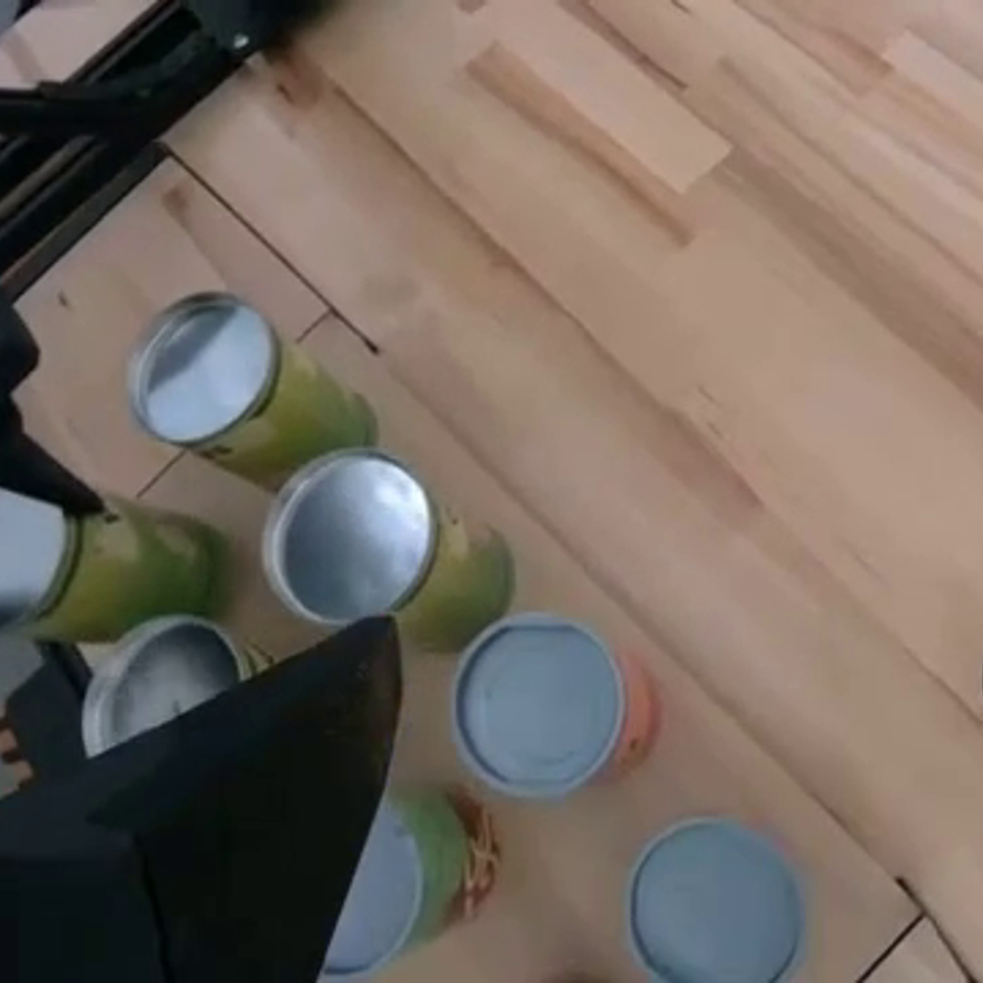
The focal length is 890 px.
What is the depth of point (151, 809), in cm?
6.0
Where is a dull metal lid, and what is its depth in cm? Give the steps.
Location: (203, 359)
Endpoints: (154, 435), (246, 306)
Span in pixels = sqrt((246 - 154)^2 + (435 - 306)^2) = 158 px
True span ≈ 6.6 cm
Distance = focal length * true span / span in pixels = 890 * 6.6 / 158 = 37.2 cm
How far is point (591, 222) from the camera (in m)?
0.515
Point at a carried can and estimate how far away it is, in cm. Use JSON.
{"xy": [50, 574], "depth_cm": 34.4}
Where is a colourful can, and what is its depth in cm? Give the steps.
Location: (555, 708)
Endpoints: (526, 795), (582, 626)
Span in pixels = sqrt((582 - 526)^2 + (795 - 626)^2) = 178 px
True span ≈ 6.1 cm
Distance = focal length * true span / span in pixels = 890 * 6.1 / 178 = 30.5 cm
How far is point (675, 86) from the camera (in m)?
0.530
